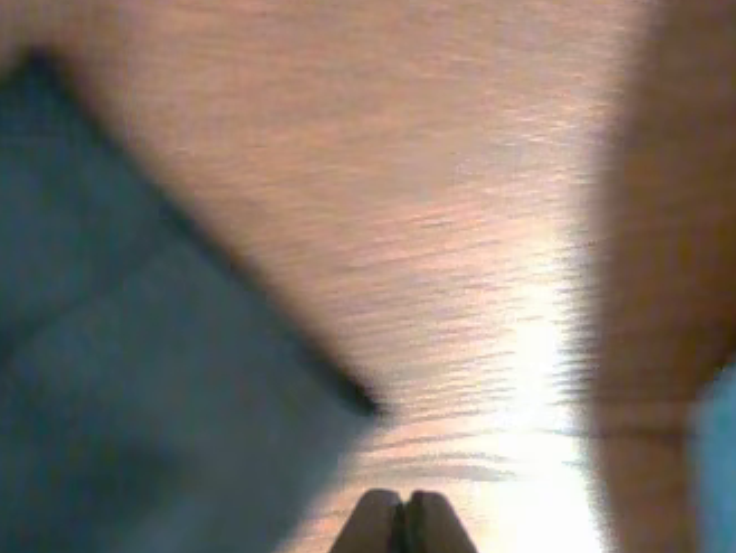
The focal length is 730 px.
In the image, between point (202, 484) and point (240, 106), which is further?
point (202, 484)

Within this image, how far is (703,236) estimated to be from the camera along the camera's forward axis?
0.178m

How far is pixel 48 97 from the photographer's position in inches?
6.46

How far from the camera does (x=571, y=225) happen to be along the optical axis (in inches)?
6.94

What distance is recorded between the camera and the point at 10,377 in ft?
0.605

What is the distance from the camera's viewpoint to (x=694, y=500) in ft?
0.666

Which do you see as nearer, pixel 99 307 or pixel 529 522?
pixel 99 307

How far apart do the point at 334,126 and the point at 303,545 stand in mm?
115

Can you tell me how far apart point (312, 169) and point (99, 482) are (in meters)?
0.100

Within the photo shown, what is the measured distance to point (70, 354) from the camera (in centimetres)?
18.3

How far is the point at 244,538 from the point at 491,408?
0.076 m

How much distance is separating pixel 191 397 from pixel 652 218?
12.4 cm

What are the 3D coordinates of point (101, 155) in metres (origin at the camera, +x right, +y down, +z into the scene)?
(-0.061, -0.028, 0.168)

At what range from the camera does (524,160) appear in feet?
0.561

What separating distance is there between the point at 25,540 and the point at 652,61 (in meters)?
0.201

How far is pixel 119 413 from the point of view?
0.188 m

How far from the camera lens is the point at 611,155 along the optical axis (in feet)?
0.561

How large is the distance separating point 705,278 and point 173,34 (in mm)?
142

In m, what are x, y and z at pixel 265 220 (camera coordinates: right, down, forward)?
(-0.024, -0.013, 0.174)

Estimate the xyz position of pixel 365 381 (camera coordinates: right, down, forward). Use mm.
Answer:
(0, 27, 189)

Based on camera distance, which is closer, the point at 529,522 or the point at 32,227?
the point at 32,227
